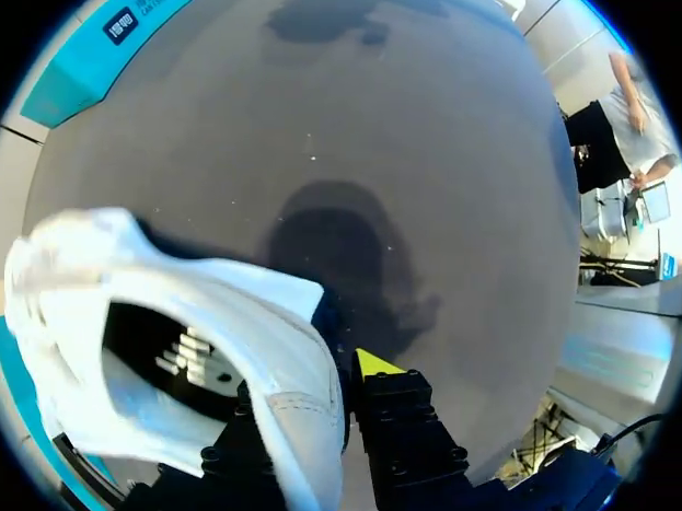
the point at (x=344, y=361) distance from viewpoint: 5.5 inches
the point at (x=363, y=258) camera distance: 5.7 inches
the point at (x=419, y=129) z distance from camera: 5.9 inches
